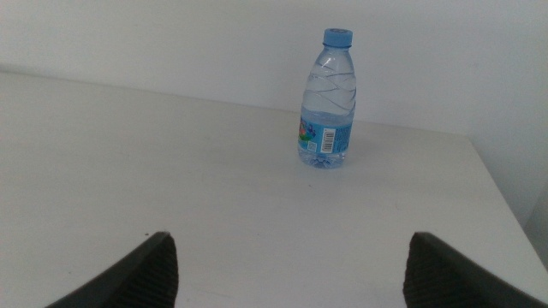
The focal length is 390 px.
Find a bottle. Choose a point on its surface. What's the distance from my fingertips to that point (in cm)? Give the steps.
Where the fingertips would meet: pixel (295, 257), depth ≈ 11.9 cm
Bottle: pixel (328, 106), depth ≈ 45.4 cm
Forward = object depth − fingertip depth = 45.4 − 11.9 = 33.5 cm
Right of the fingertips ≈ 5.7 cm
Down from the fingertips ≈ -8.7 cm
Distance = √(forward² + right² + down²) = √(33.5² + 5.7² + (-8.7)²) = 35.1 cm
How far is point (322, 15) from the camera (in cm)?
57.5
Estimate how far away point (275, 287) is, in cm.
32.1
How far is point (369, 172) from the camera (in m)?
0.505
